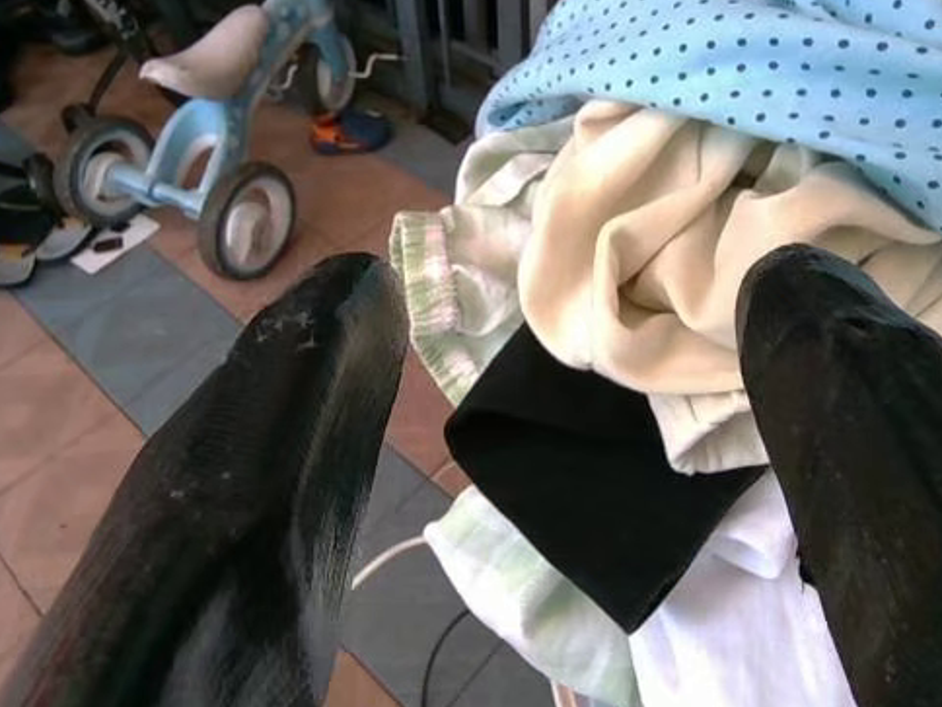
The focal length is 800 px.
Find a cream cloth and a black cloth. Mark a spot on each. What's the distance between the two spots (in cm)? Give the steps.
Cream cloth: at (672, 248), depth ≈ 21.4 cm
Black cloth: at (594, 460), depth ≈ 23.2 cm
Gap in the image plane ≈ 6.5 cm
Depth gap = 23.2 - 21.4 = 1.8 cm
Total distance = √(gap in the image plane² + depth gap²) = √(6.5² + 1.8²) = 6.7 cm
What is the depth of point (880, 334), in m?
0.08
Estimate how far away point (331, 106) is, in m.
1.37
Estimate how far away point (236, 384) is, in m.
0.07
